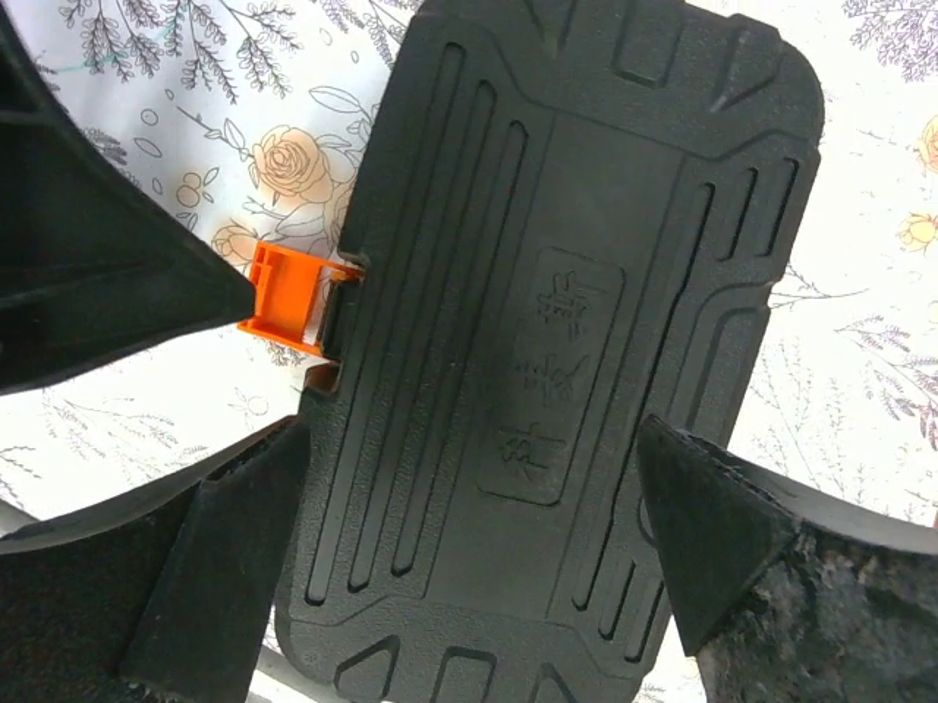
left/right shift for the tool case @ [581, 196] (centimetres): right by 3.3
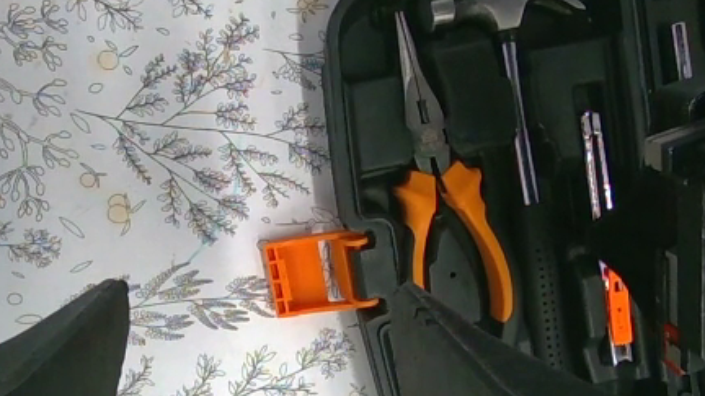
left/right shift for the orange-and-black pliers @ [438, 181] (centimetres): right by 7.9
